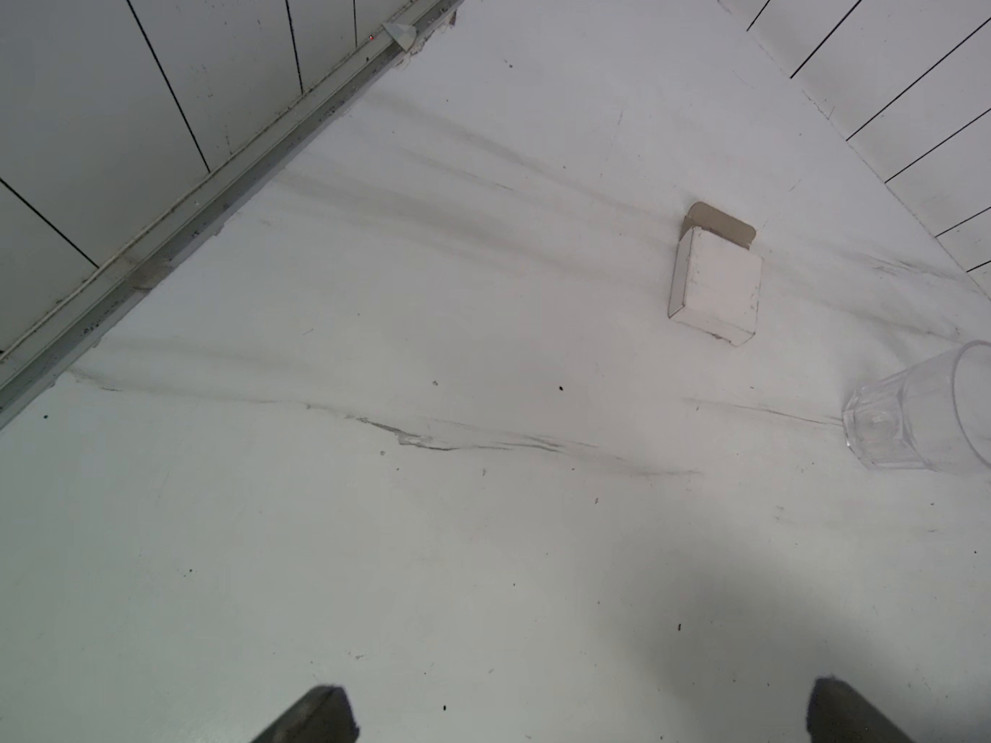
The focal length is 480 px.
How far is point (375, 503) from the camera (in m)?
0.259
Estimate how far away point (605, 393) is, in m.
0.319
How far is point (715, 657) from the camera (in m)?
0.317
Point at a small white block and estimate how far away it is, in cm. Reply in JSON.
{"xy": [716, 280], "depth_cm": 34.2}
